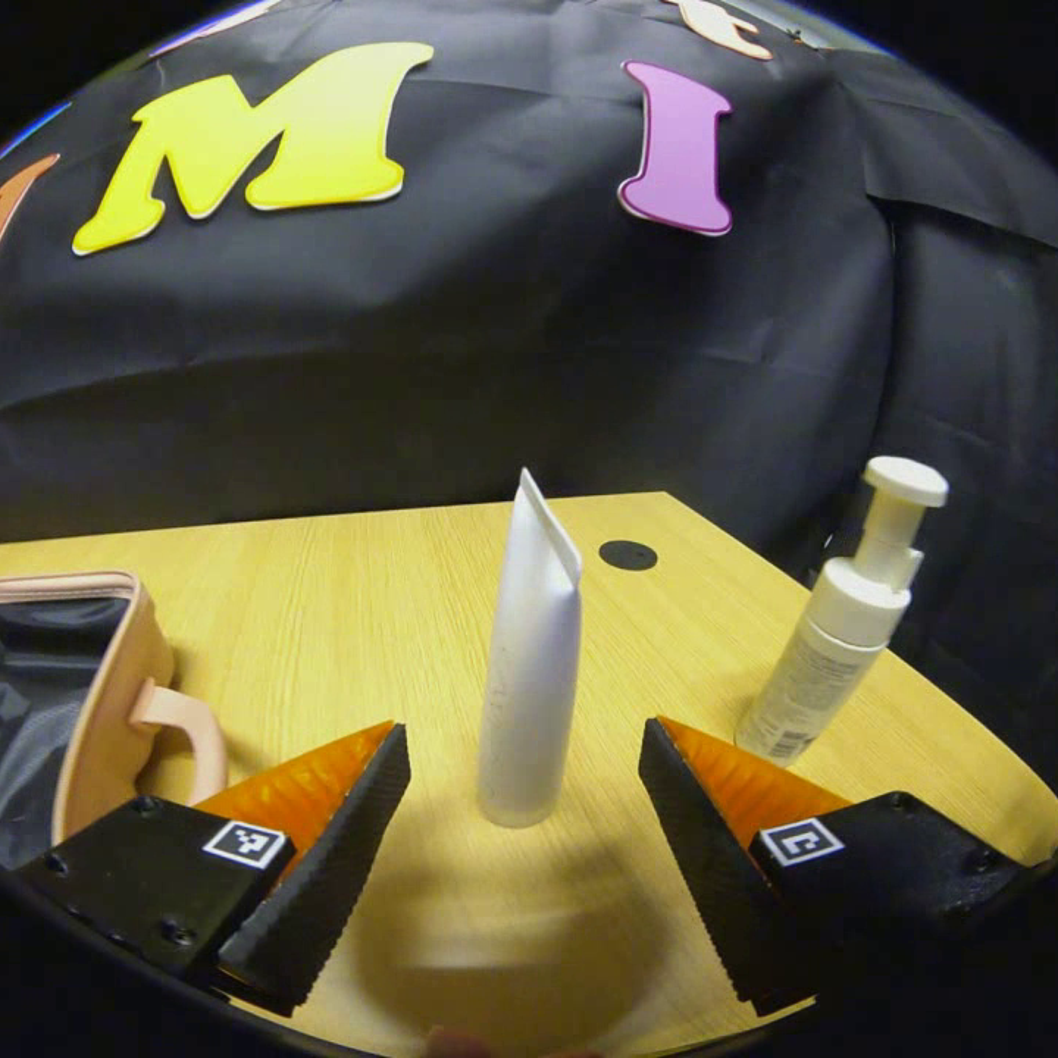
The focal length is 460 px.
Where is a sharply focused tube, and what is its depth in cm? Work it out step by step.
Location: (529, 661)
Endpoints: (489, 645), (579, 655)
Span in the image = √((579 − 489)² + (655 − 645)²) = 91 px
Real span ≈ 2.6 cm
Depth = focal length × real span ÷ span in the image = 460 × 2.6 ÷ 91 = 13.1 cm
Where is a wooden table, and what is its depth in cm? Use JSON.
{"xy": [362, 617], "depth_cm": 30.0}
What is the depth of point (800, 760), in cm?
20.1
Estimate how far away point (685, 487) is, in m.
0.55
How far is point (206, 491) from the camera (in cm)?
35.9
